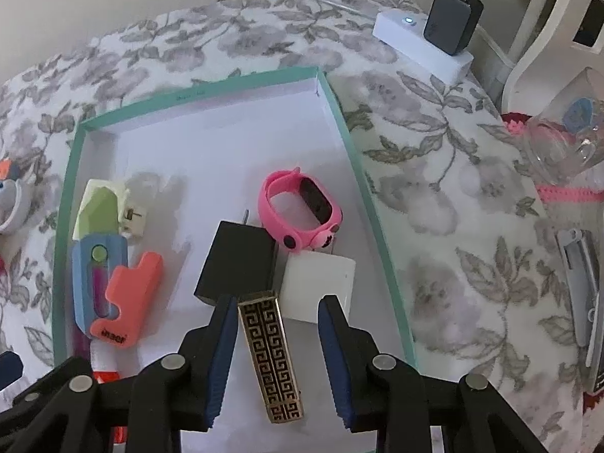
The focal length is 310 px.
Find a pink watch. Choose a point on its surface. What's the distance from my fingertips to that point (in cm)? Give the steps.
Where the fingertips would meet: pixel (278, 306), depth ≈ 12.9 cm
Pink watch: pixel (298, 183), depth ≈ 21.6 cm
Forward = object depth - fingertip depth = 21.6 - 12.9 = 8.7 cm
Right of the fingertips ≈ 1.5 cm
Down from the fingertips ≈ -6.3 cm
Total distance = √(forward² + right² + down²) = √(8.7² + 1.5² + (-6.3)²) = 10.8 cm
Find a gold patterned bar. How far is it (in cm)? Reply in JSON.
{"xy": [259, 313], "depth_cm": 15.2}
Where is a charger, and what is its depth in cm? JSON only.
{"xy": [453, 18], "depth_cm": 21.7}
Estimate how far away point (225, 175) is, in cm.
23.9
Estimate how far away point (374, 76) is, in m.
0.28
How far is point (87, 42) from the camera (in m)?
0.37
